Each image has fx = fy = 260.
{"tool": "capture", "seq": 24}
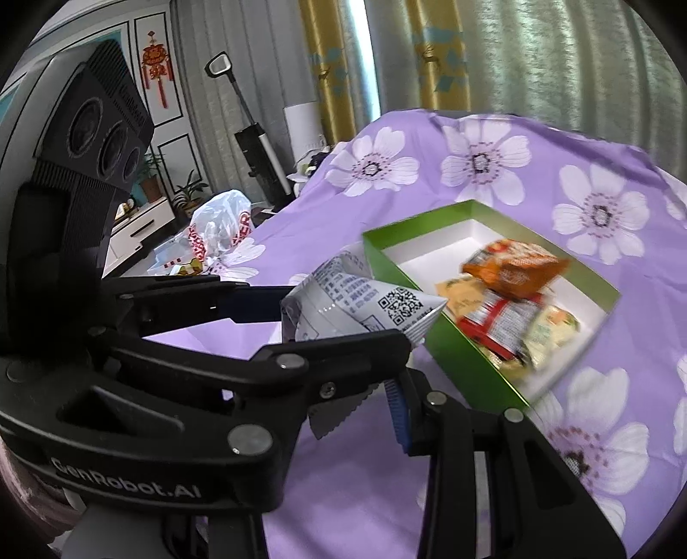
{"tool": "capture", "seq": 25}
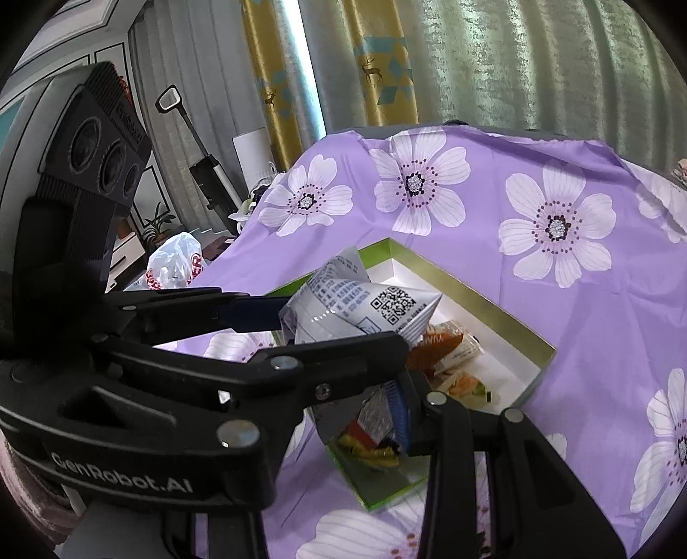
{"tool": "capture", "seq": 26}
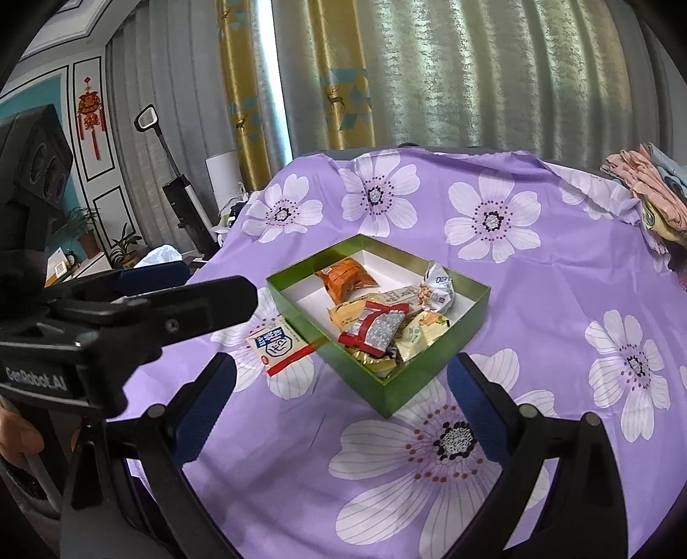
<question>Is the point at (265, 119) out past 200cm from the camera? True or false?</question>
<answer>false</answer>
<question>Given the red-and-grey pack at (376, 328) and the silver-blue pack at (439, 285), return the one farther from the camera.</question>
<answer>silver-blue pack</answer>
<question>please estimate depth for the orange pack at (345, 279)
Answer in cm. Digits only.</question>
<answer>42.4</answer>
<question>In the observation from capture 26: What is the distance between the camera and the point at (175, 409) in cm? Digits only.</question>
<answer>6.7</answer>
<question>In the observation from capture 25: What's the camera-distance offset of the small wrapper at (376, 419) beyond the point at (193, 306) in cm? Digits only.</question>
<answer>6.8</answer>
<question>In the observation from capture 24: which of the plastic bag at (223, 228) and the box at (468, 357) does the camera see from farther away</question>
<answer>plastic bag</answer>
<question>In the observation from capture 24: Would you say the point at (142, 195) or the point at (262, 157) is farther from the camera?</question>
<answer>point at (142, 195)</answer>
